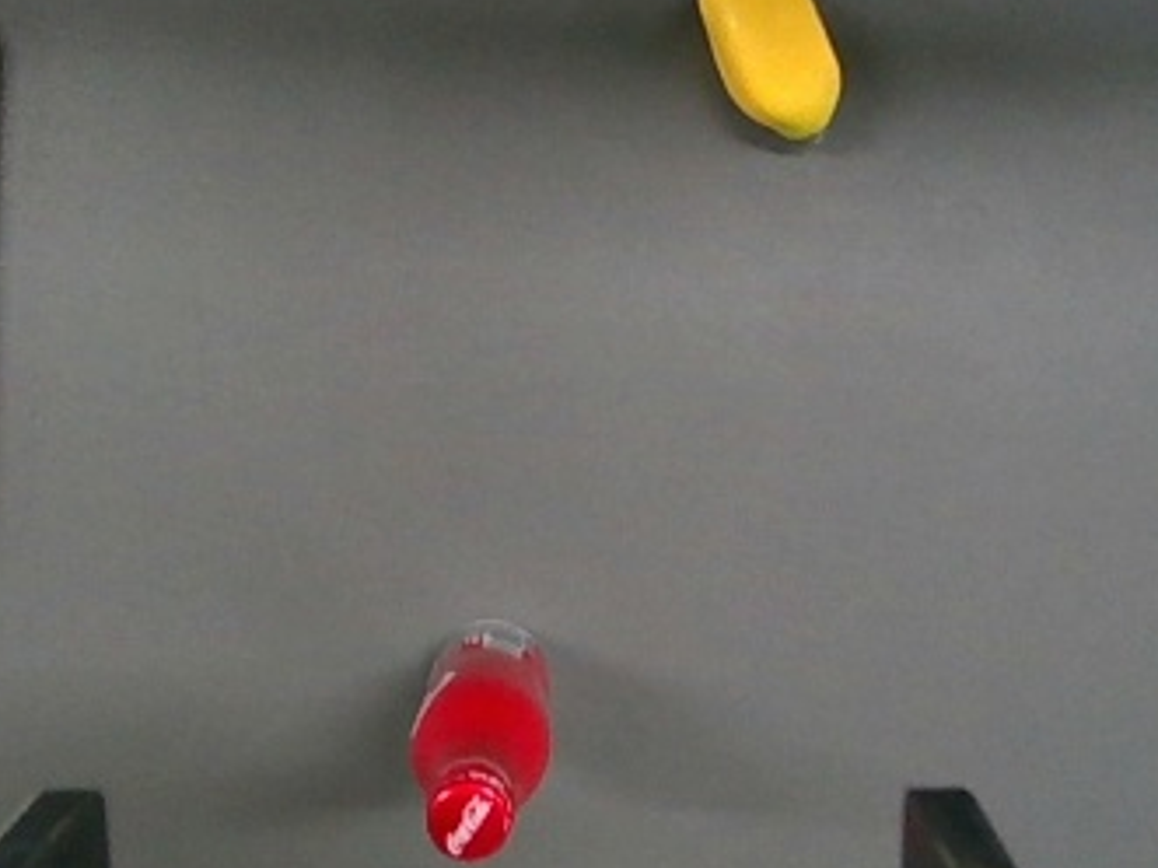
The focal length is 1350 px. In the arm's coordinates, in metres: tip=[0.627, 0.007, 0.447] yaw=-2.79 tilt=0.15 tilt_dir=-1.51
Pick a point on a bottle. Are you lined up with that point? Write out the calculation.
Bottle: pixel (484, 715)
Spot straight below the gripper: (521, 482)
Error right in the picture ≈ -0.013 m
Error up in the picture ≈ -0.073 m
Picture right, in the arm's axes = (cos(yaw), sin(yaw)) = (cos(-2.79), sin(-2.79)) = (-0.939, -0.344)
Picture up, in the arm's axes = (-sin(yaw), cos(yaw)) = (0.344, -0.939)
Move = error right × picture right + error up × picture up = -0.013 × (-0.939, -0.344) + (-0.073) × (0.344, -0.939) = (-0.013, 0.073) m
New position = tip + move = (0.627, 0.007) + (-0.013, 0.073) = (0.614, 0.080) m
Distance to move = √((-0.013)² + 0.073²) = 0.074 m
Lined up (within 0.02 m)? 0.074 ≥ 0.02, so no
